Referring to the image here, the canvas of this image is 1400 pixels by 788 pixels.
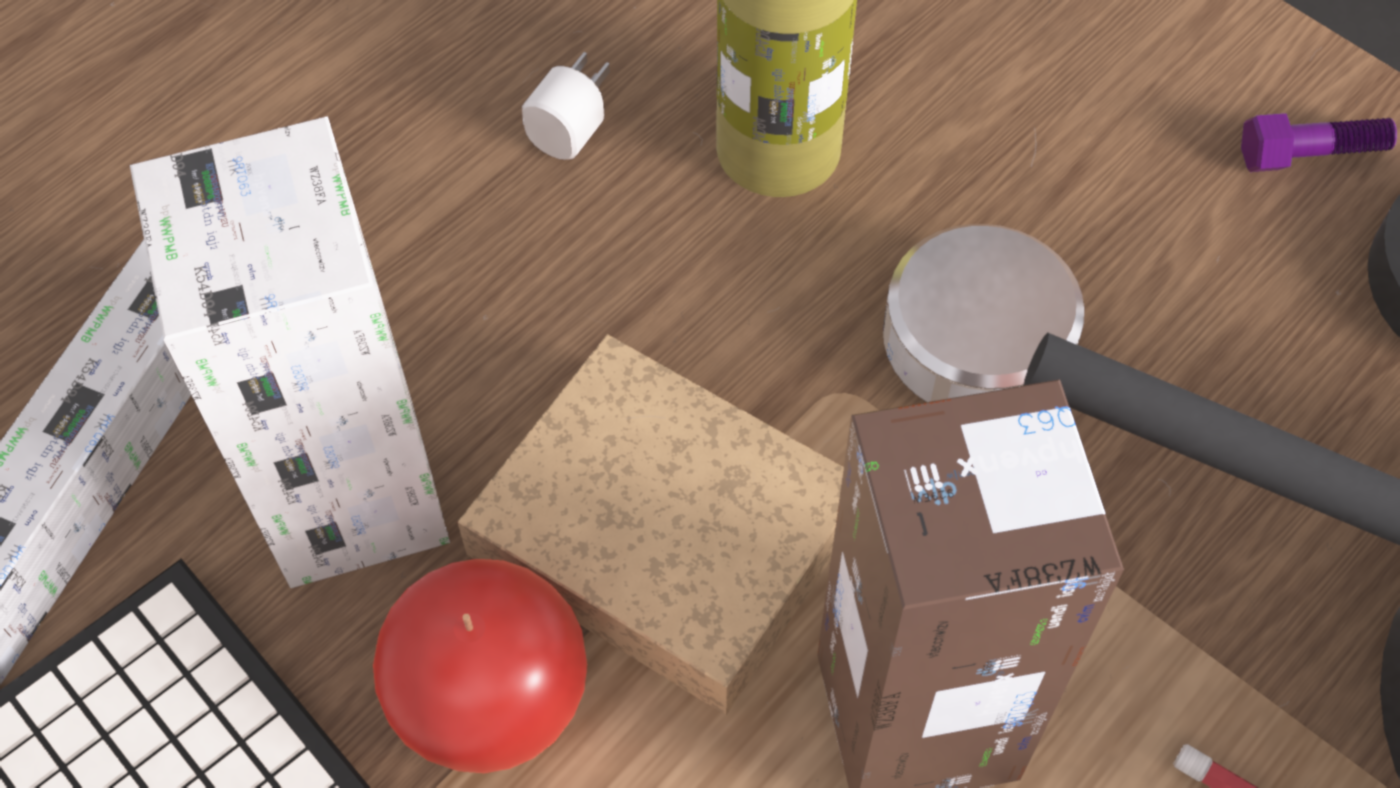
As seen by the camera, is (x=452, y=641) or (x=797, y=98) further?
(x=797, y=98)

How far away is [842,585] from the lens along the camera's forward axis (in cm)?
62.5

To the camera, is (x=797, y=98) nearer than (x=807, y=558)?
No

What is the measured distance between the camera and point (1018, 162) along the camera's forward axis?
0.850 meters

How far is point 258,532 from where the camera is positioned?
2.476 ft

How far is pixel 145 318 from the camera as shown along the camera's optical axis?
75.5 centimetres

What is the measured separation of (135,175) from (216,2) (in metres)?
0.331

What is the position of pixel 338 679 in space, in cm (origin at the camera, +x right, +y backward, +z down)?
(-14.7, -72.2, 11.6)

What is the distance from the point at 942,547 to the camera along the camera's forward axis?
52.6 centimetres

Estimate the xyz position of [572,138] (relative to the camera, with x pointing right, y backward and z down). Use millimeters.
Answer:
(-60, -830, -119)

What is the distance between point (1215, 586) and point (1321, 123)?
0.242m

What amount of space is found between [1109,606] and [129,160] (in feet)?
1.643

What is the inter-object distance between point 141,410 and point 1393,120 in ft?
1.968

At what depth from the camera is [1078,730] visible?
2.325ft

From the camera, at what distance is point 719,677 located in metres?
0.686

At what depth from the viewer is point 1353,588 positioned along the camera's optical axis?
0.739 metres

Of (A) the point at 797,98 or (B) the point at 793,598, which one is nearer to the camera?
(B) the point at 793,598
